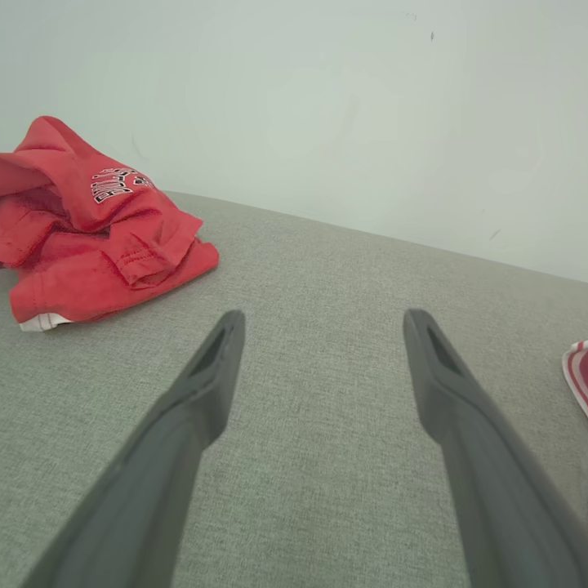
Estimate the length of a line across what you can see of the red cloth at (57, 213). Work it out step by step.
Actual size ≈ 12.7 cm
Edges: (4, 154), (137, 303)
Apparent size = √((137 - 4)² + (303 - 154)²) = 200 px
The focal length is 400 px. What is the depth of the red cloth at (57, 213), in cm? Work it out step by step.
Distance from the camera = focal length × actual size / apparent size = 400 × 12.7 / 200 = 25.4 cm
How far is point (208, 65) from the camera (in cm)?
55.2
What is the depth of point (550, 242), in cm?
64.1
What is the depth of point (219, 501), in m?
0.199
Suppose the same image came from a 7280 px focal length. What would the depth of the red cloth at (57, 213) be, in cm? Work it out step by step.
Distance from the camera = focal length × actual size / apparent size = 7280 × 12.7 / 200 = 462.3 cm
